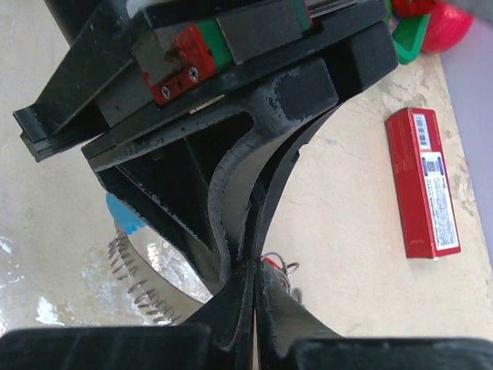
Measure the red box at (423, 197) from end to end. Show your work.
Physical size ≈ 18.2 cm
Endpoints: (407, 109), (434, 257)
Apparent size = √((434 - 407)² + (257 - 109)²) = 150 px
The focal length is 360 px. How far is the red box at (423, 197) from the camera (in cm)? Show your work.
Depth = focal length × physical size / apparent size = 360 × 18.2 / 150 = 43.7 cm
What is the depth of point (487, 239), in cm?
52.3
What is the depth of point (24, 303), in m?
0.295
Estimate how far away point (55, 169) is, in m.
0.315
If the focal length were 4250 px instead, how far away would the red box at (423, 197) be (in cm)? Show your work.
Depth = focal length × physical size / apparent size = 4250 × 18.2 / 150 = 515.7 cm
